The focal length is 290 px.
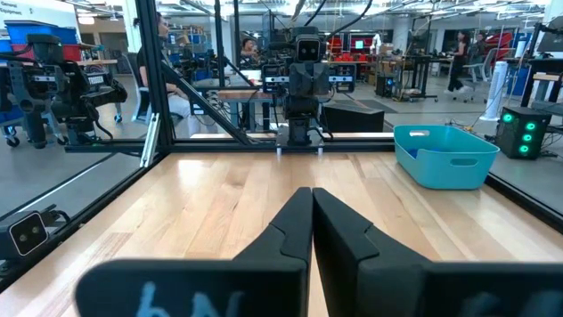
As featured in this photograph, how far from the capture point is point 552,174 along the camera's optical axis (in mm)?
2611

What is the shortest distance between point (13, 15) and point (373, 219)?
17.581 feet

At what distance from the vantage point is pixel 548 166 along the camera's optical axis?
2791 mm

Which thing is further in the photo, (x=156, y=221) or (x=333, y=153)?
(x=333, y=153)

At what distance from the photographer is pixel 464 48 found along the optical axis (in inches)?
185.85

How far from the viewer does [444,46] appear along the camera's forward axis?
486.8cm

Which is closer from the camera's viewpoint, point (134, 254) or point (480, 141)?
point (134, 254)

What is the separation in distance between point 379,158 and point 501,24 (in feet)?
17.955

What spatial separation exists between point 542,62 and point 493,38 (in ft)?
6.193

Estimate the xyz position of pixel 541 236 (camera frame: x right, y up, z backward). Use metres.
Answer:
(0.369, -0.111, -0.408)

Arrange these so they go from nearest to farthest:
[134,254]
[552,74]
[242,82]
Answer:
[134,254] < [242,82] < [552,74]

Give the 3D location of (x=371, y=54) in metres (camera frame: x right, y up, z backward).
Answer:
(1.520, 1.764, -4.879)

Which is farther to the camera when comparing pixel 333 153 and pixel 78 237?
pixel 333 153

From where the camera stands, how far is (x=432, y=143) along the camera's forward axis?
71.6 centimetres

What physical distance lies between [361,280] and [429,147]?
2.463ft

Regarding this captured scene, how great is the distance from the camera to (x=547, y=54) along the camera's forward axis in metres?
3.044

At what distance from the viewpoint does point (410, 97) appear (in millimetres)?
5183

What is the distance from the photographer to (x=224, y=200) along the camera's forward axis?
52.4 cm

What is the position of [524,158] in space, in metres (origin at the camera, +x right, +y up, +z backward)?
(2.620, 0.005, -3.088)

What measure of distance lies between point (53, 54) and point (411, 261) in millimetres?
955

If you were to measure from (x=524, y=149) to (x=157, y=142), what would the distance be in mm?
3731

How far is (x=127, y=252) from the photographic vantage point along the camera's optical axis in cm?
39.2

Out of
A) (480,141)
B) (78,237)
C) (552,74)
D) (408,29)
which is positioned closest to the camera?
(78,237)
